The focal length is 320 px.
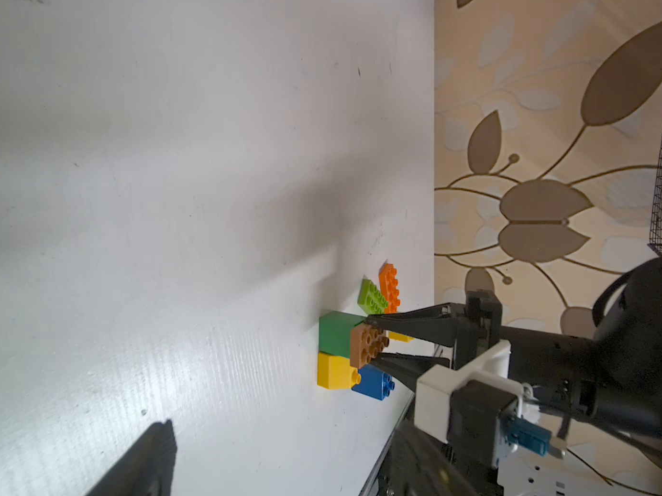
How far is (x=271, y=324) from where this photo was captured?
0.251 m

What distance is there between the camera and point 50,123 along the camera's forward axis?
0.119 meters

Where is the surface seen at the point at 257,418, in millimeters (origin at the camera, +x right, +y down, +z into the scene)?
(-59, 125, 239)

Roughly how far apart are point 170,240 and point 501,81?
0.696 meters

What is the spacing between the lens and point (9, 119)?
108 millimetres

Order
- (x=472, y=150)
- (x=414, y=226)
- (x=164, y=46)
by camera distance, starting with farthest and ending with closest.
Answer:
(x=472, y=150), (x=414, y=226), (x=164, y=46)

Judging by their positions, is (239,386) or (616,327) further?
(616,327)

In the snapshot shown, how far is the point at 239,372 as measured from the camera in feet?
0.724

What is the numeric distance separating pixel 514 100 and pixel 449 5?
21.2cm

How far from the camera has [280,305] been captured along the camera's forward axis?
0.259 metres

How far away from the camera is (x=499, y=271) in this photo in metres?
0.736

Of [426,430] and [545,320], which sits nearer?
[426,430]

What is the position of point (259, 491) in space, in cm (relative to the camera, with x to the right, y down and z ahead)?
(-5.8, 18.5, 24.7)

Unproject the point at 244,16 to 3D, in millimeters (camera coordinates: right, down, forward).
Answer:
(-60, -146, 213)

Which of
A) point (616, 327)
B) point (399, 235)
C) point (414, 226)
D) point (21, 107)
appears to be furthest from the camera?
point (414, 226)

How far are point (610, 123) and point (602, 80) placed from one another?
0.066 m

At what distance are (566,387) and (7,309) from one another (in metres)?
0.354

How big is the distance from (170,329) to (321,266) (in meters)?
0.165

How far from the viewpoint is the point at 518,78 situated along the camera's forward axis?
64.9 cm

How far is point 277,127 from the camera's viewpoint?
0.247 metres

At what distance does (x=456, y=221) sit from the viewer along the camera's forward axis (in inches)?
29.56

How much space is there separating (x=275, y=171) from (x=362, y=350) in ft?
0.543

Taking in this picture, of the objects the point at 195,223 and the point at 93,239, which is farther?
the point at 195,223
